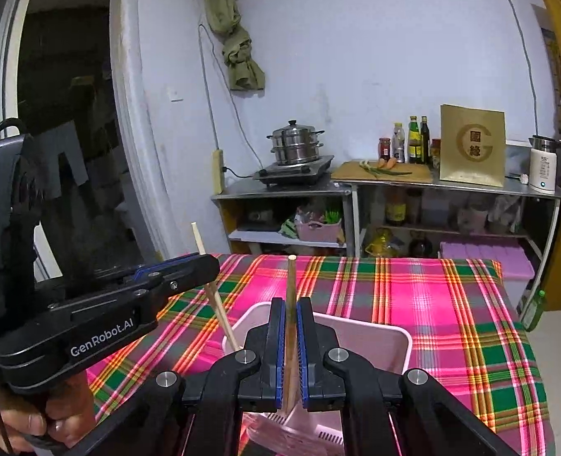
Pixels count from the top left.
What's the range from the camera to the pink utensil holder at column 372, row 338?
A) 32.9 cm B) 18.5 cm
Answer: B
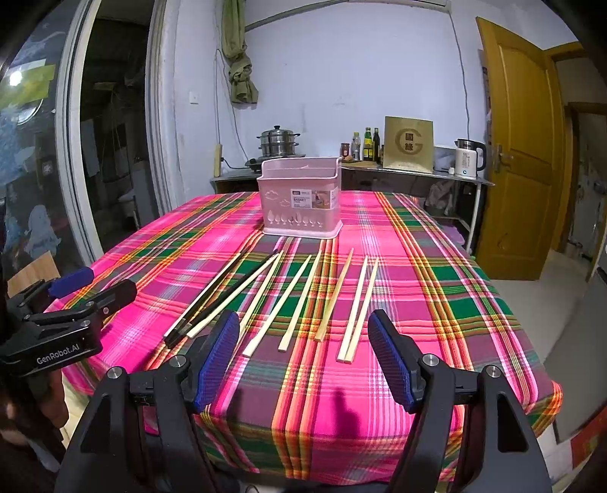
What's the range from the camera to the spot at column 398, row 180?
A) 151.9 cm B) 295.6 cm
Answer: A
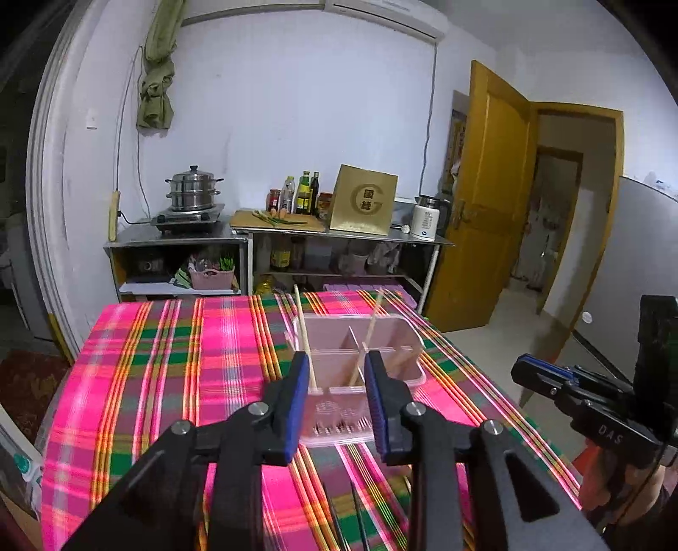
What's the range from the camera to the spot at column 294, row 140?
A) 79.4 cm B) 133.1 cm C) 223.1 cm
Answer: B
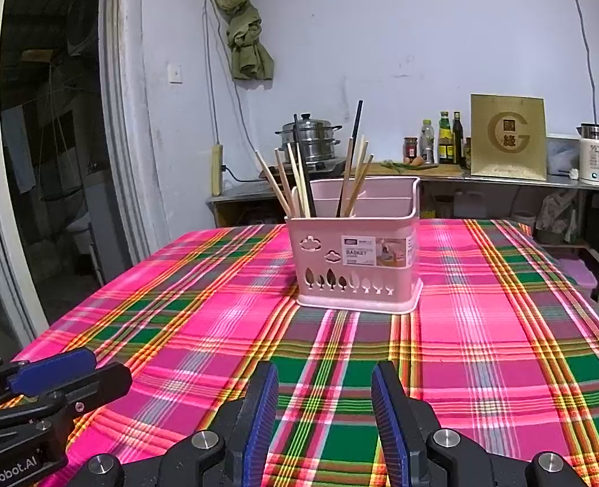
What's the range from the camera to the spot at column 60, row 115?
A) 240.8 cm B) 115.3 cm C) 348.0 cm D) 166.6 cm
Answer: A
